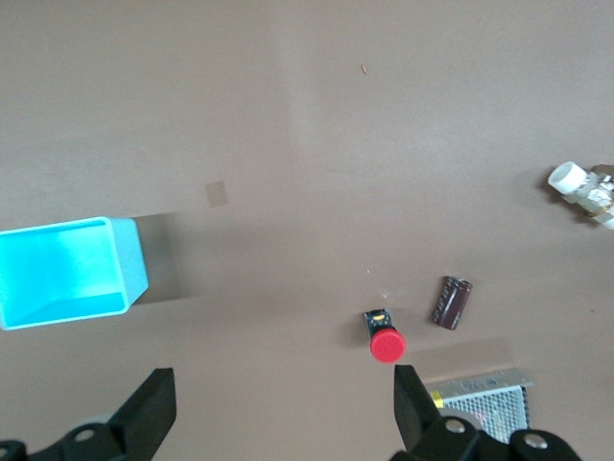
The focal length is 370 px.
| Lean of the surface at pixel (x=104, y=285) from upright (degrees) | 89 |
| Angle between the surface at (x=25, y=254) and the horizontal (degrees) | 87 |
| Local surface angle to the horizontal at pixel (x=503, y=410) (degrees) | 2 |
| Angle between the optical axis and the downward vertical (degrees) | 7 |
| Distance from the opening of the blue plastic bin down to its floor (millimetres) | 67 |
